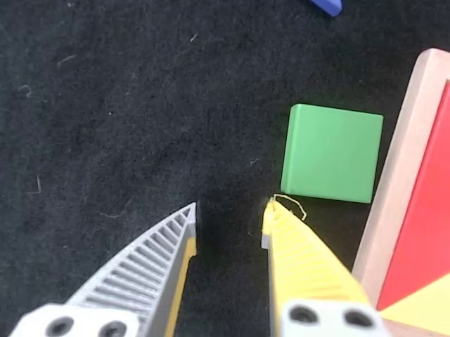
width of the green square? Roughly is fine.
Answer:
4 cm
Estimate the camera's range to the green square. Roughly is fine.
Answer:
12 cm
